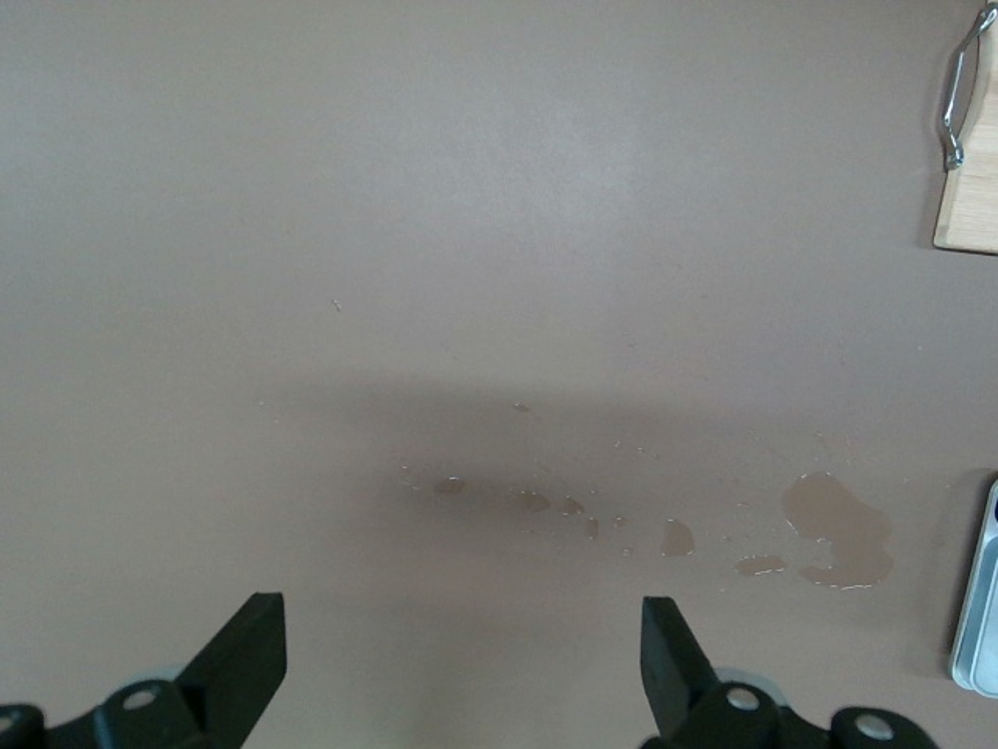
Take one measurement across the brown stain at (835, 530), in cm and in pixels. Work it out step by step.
Real size ≈ 7.1 cm
Edges: (807, 538), (886, 518)
Size in pixels = √((886 − 807)² + (538 − 518)²) = 81 px
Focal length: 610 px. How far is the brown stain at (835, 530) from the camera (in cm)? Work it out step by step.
Distance from the camera = focal length × real size / size in pixels = 610 × 7.1 / 81 = 53.5 cm
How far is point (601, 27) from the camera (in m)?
0.467
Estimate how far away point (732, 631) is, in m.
0.557
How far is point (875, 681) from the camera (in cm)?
56.1
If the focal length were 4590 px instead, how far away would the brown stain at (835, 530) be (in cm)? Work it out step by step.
Distance from the camera = focal length × real size / size in pixels = 4590 × 7.1 / 81 = 402.3 cm
